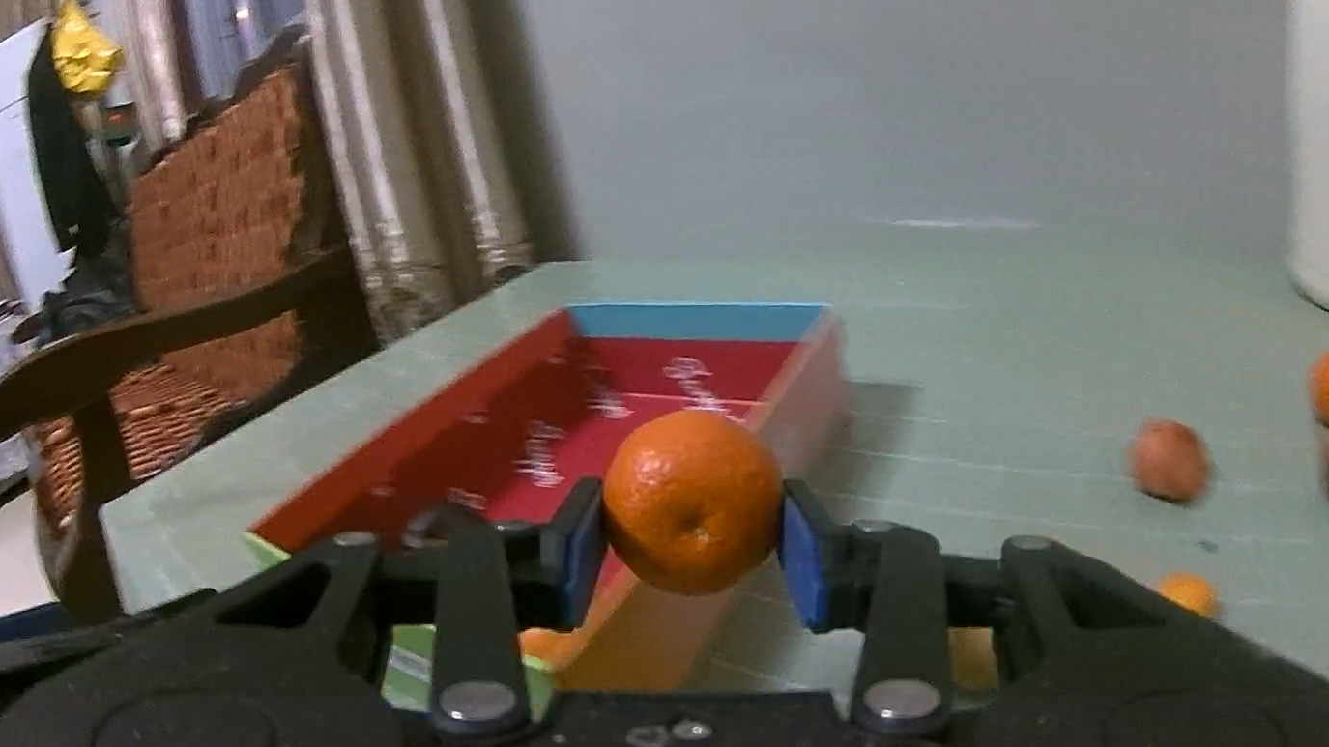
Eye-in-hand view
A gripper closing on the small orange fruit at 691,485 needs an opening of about 3.2 centimeters.
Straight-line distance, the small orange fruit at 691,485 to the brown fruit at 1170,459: 20.9 centimeters.
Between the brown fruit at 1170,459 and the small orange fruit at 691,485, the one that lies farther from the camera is the brown fruit.
